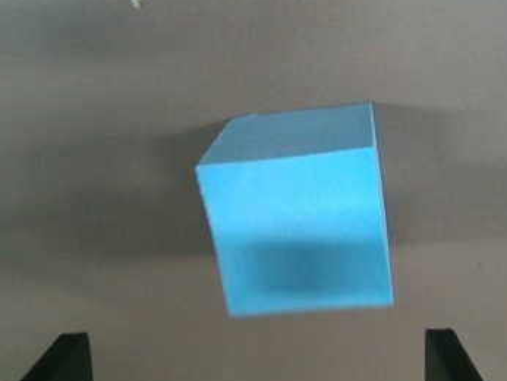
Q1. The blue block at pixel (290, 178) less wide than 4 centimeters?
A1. no

